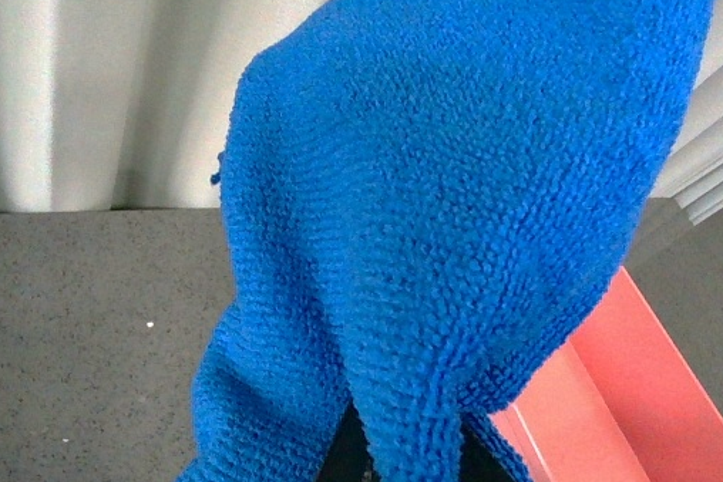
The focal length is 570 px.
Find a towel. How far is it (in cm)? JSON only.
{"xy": [466, 221], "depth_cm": 8.6}
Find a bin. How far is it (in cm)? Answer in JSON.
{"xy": [648, 461], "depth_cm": 58.0}
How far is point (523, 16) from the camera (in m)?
0.121
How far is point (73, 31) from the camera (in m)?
0.346
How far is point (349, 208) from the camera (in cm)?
10.1
